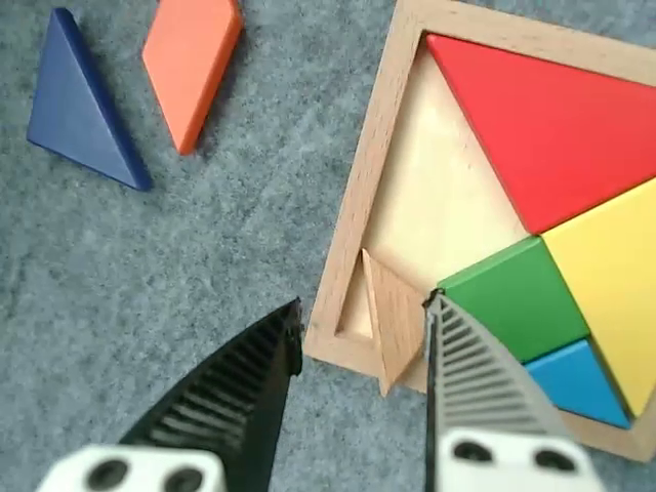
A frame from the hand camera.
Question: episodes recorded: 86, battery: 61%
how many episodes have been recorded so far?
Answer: 86 episodes have been recorded.

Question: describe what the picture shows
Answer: A gripper's two black fingers reach toward a wooden tangram puzzle on a grey fabric-like surface, with some coloured pieces in the frame, a plain wooden one tilted over its edge, and a blue and an orange piece lying outside.

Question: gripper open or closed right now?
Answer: open

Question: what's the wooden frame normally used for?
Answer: holding tangram puzzle pieces

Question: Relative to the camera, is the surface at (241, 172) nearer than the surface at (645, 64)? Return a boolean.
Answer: False

